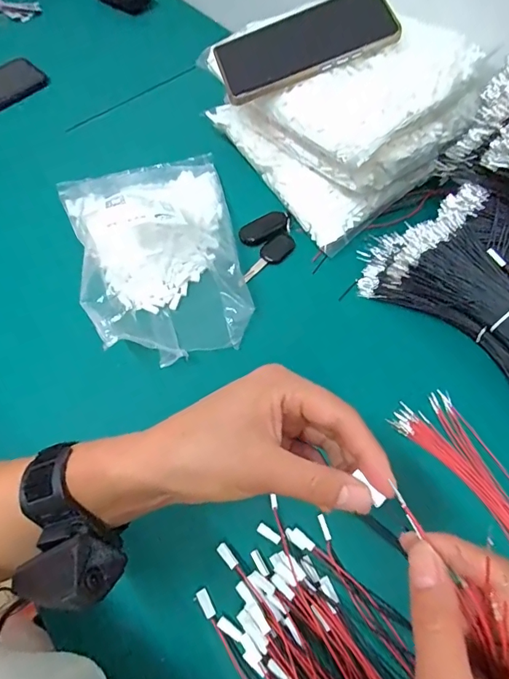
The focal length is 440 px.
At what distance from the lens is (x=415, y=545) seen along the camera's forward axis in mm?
197

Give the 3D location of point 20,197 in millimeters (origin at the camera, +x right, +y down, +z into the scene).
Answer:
(-437, -266, 817)

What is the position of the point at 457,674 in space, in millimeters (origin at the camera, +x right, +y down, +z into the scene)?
(76, 125, 163)

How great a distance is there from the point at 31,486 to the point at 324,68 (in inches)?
16.70

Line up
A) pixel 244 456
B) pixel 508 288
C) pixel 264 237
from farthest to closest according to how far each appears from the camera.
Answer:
pixel 264 237 > pixel 508 288 > pixel 244 456

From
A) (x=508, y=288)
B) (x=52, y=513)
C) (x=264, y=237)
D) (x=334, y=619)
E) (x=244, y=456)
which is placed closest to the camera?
(x=244, y=456)

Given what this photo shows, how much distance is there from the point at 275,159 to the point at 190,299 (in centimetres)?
18.8

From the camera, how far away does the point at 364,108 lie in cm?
38.6

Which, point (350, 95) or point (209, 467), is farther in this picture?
point (350, 95)

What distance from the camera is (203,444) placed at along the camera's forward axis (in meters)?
0.22

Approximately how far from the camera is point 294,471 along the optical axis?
0.21m

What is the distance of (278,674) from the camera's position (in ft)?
1.00

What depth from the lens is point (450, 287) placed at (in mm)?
390

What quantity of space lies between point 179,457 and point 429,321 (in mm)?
326

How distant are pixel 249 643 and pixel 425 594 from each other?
18.4 cm

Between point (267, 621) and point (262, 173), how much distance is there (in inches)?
17.65

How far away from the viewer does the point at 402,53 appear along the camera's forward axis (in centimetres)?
41.2

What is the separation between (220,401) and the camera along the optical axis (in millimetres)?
230

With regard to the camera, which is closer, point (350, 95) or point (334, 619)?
point (334, 619)

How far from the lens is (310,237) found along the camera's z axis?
0.49 m

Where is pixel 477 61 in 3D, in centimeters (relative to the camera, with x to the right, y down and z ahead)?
(21.0, -26.2, 41.1)

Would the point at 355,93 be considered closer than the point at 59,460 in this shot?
No

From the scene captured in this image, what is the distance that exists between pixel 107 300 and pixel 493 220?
365mm
